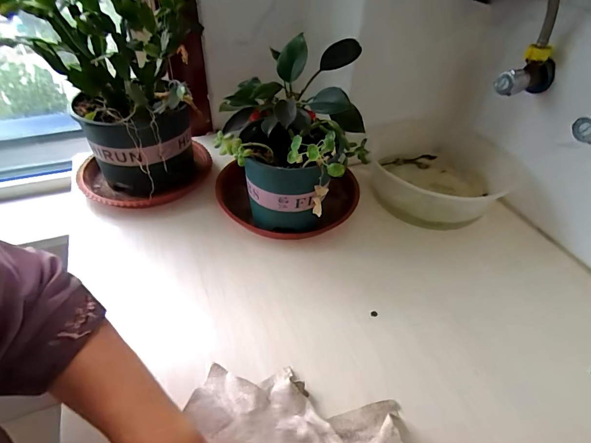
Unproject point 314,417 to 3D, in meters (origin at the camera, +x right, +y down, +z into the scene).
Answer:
(0.018, 0.185, 0.341)

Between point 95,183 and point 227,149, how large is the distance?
304 millimetres

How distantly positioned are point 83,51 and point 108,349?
402mm

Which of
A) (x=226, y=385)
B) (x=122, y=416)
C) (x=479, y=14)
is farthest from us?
(x=479, y=14)

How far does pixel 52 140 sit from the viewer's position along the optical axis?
1042mm

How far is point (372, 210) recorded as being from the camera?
0.573 m

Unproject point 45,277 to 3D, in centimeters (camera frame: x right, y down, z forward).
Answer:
(-20.3, 4.6, 30.0)

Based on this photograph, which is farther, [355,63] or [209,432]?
[355,63]

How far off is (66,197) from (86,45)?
0.467 m

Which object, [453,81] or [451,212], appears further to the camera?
[453,81]

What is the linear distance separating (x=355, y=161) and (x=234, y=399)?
0.466 m

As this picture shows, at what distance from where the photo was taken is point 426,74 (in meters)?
0.586

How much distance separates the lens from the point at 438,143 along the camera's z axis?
692 mm

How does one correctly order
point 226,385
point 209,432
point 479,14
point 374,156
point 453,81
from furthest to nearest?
point 374,156 → point 453,81 → point 479,14 → point 226,385 → point 209,432

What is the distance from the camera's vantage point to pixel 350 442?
34.1cm

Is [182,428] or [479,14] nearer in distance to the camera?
[182,428]

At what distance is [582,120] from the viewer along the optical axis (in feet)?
1.366

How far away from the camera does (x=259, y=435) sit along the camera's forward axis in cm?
33.1

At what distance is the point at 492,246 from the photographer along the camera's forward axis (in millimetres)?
557

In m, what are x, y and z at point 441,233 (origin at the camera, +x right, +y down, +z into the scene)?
(0.230, 0.019, 0.567)

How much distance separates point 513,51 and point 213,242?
54.4 cm

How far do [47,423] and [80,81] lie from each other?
1.460 feet

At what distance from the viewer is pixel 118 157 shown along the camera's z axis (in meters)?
0.540
